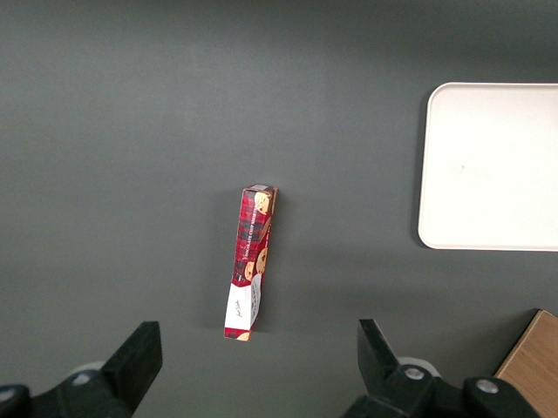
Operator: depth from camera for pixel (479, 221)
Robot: 562 mm
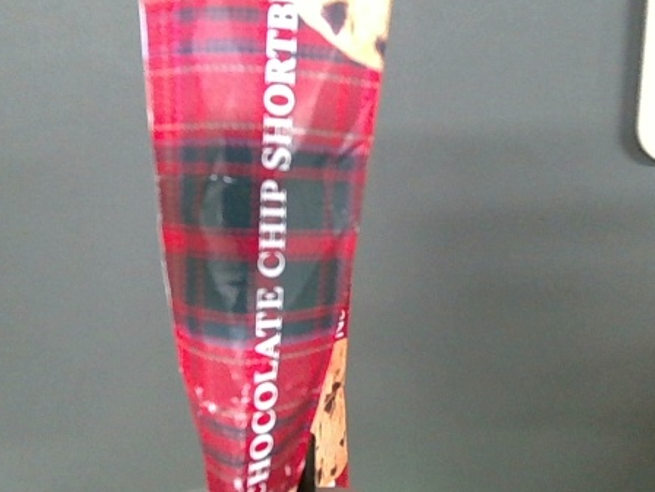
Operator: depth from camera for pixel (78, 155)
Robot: 507 mm
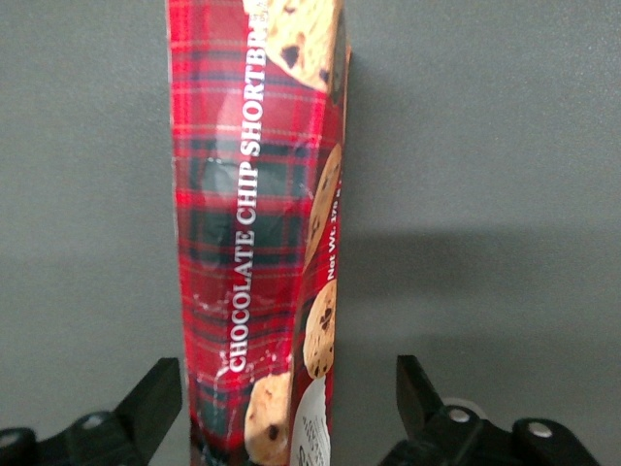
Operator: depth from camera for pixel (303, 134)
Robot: 81 mm
